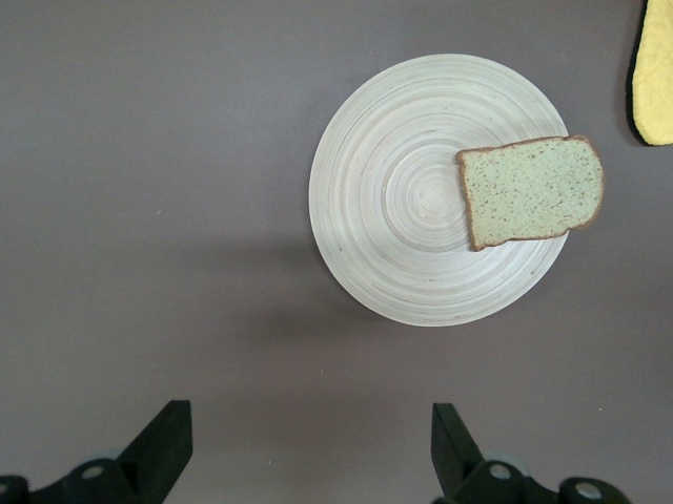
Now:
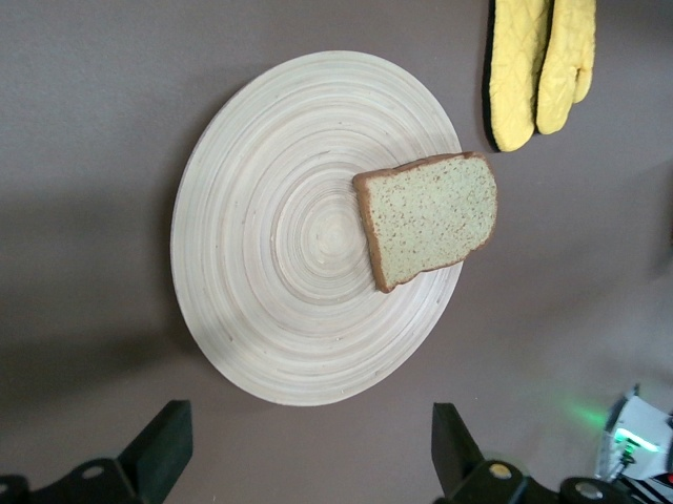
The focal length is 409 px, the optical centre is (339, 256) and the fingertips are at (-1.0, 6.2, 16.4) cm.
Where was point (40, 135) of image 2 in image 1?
[246, 113]
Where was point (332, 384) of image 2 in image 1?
[415, 312]
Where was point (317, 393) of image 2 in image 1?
[399, 312]
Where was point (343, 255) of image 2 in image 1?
[442, 214]
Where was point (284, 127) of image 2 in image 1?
[397, 109]
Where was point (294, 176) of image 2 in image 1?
[405, 147]
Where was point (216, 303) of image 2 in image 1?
[334, 222]
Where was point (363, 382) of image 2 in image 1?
[442, 320]
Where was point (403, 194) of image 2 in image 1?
[496, 168]
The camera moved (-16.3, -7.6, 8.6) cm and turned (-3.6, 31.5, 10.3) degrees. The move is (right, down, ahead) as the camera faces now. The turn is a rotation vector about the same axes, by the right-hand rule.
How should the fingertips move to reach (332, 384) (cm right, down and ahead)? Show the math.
Match in image 1: (415, 312)
Lens distortion: small
Corrected for the turn = (415, 312) rotated by (3.6, -31.5, -10.3) degrees = (191, 294)
Disparity in x = 191 - 332 = -141 px
Pixels from centre = 191 - 339 = -148 px
Depth = (focal length * move right - pixels from centre * move ahead) / disparity = (409 * (-16.3) - (-148) * 8.6) / (-141) = (-6666.7 - (-1272.8)) / (-141) = -5393.9 / (-141) = 38.3 cm
Right of the camera = (x - centre x) * depth / focal length = (332 - 339) * 38.3 / 409 = -0.7 cm
Down from the camera = (y - centre y) * depth / focal length = (384 - 256) * 38.3 / 409 = 12.0 cm
Offset = (right, down, depth) - fingertips = (-0.7, 12.0, 38.3) - (-1.0, 6.2, 16.4) = (0.3, 5.8, 21.9) cm
Between the fingers? no
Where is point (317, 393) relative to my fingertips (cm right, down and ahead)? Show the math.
Match in image 1: (399, 312)
Lens distortion: small
Corrected for the turn = (399, 312) rotated by (3.6, -31.5, -10.3) degrees = (173, 298)
Disparity in x = 173 - 317 = -144 px
Pixels from centre = 173 - 339 = -166 px
Depth = (focal length * move right - pixels from centre * move ahead) / disparity = (409 * (-16.3) - (-166) * 8.6) / (-144) = (-6666.7 - (-1427.6)) / (-144) = -5239.1 / (-144) = 36.4 cm
Right of the camera = (x - centre x) * depth / focal length = (317 - 339) * 36.4 / 409 = -2.0 cm
Down from the camera = (y - centre y) * depth / focal length = (393 - 256) * 36.4 / 409 = 12.2 cm
Offset = (right, down, depth) - fingertips = (-2.0, 12.2, 36.4) - (-1.0, 6.2, 16.4) = (-1.0, 6.0, 20.0) cm
Between the fingers? no
